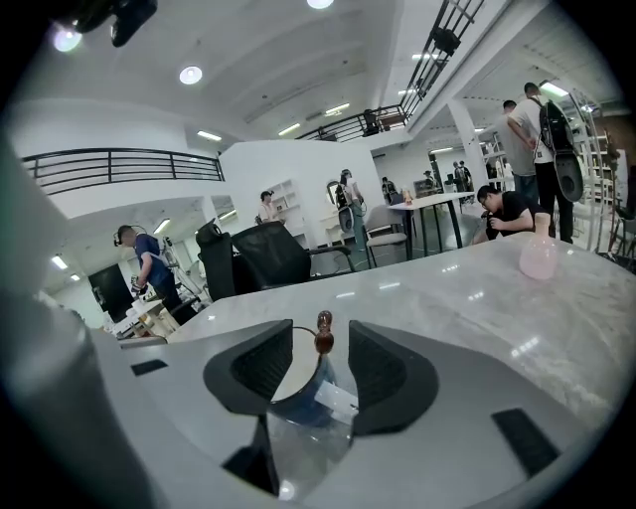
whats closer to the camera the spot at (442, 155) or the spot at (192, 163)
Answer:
The spot at (192, 163) is nearer the lens.
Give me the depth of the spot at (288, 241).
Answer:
3.5 ft or so.
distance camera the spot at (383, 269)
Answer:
1.2 ft.
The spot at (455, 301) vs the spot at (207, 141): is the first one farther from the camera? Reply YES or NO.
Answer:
NO
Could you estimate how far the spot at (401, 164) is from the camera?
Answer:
Roughly 14.3 ft.
